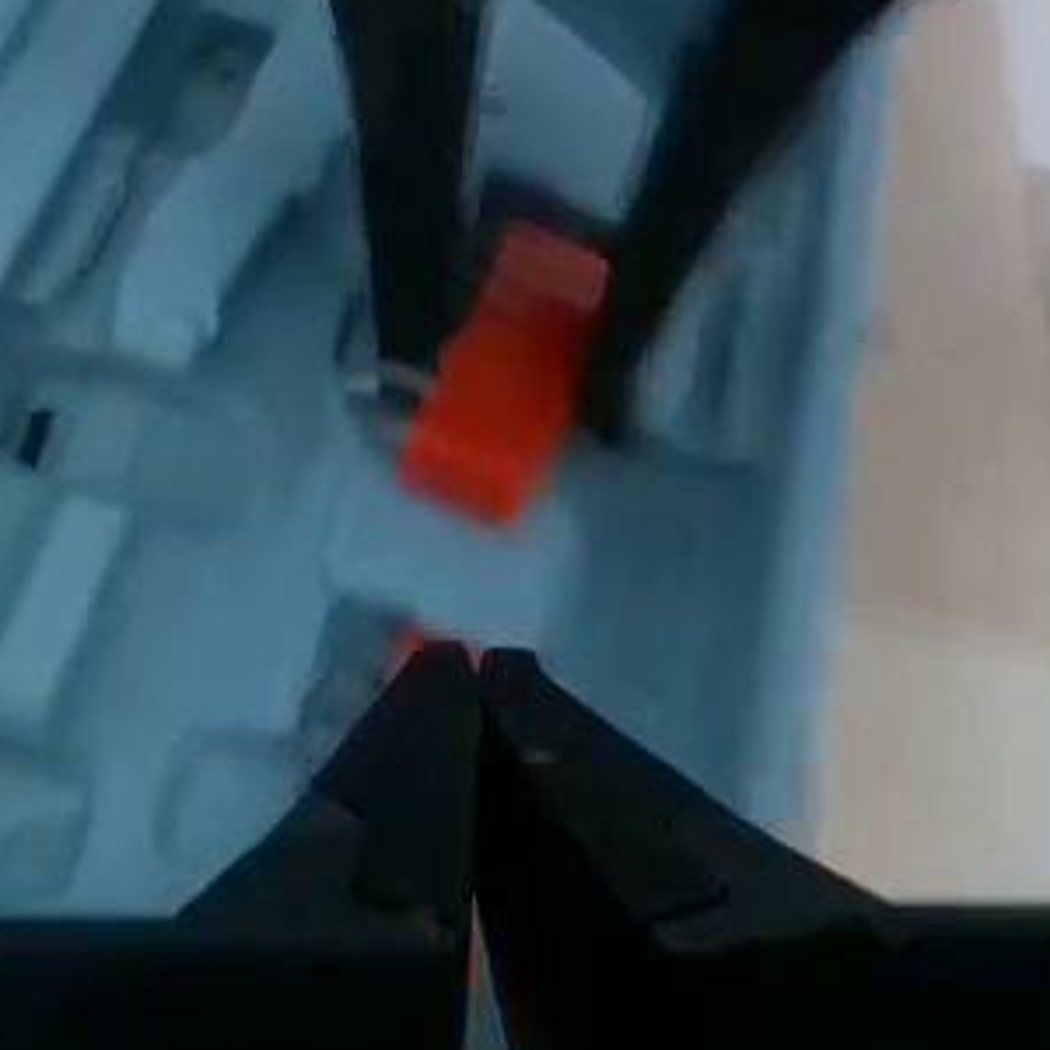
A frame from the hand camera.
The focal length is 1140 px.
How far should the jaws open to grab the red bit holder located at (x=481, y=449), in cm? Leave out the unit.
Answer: 2.0
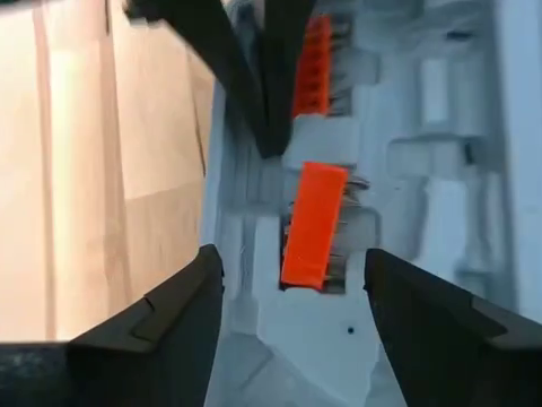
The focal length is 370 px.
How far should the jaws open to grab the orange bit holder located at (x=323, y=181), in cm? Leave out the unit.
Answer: 1.7
